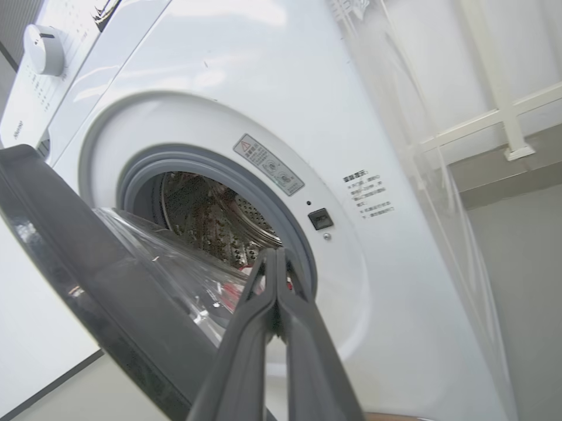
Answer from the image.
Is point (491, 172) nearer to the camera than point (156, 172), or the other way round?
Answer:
Point (156, 172).
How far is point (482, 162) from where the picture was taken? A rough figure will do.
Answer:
Approx. 43 inches.
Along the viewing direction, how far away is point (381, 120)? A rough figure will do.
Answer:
Approx. 9 inches.
